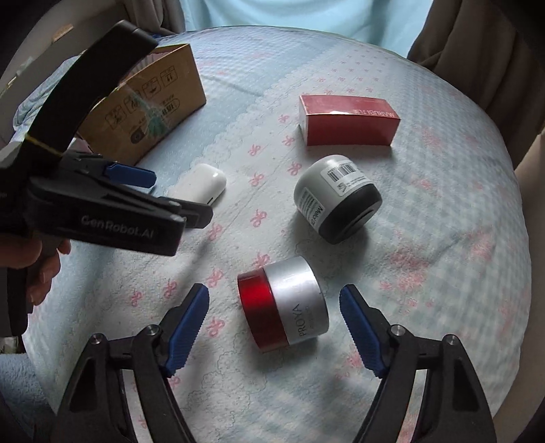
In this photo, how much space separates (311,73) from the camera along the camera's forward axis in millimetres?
266

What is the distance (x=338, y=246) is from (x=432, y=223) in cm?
10.2

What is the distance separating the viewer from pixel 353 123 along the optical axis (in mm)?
176

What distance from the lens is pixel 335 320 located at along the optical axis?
0.446 feet

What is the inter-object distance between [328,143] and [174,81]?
0.660 feet

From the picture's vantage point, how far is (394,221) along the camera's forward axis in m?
0.162

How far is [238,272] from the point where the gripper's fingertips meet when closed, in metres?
0.038

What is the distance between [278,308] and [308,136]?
166 millimetres

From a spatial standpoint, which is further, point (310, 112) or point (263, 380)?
point (310, 112)

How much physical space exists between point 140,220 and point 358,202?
4.75 inches

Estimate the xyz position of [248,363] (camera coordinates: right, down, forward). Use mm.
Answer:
(-17, 91, 125)

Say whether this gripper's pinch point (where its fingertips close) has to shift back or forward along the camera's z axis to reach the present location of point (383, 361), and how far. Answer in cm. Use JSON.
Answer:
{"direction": "back", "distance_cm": 7.0}

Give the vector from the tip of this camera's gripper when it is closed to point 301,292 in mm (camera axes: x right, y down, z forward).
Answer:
(14, -6, -25)

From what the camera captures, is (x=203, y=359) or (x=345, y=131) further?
(x=345, y=131)

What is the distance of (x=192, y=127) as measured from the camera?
0.230 meters

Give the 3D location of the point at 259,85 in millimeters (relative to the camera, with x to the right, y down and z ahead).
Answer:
(-21, -222, 256)

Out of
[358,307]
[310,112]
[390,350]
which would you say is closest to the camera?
[390,350]

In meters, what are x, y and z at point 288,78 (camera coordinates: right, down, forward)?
(0.025, -0.242, 0.260)

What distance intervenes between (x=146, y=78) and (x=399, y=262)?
31.1 cm

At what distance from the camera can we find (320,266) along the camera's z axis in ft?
0.506

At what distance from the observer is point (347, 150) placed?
0.199 meters

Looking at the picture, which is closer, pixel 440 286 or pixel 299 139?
pixel 440 286

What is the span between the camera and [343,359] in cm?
12.1

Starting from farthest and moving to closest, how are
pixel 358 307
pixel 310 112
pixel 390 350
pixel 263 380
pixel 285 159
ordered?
pixel 285 159 → pixel 310 112 → pixel 263 380 → pixel 358 307 → pixel 390 350

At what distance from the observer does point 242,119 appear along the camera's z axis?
227 millimetres

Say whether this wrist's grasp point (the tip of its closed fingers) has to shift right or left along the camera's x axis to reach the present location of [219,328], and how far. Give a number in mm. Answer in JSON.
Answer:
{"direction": "left", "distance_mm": 40}

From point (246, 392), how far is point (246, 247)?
0.368 feet
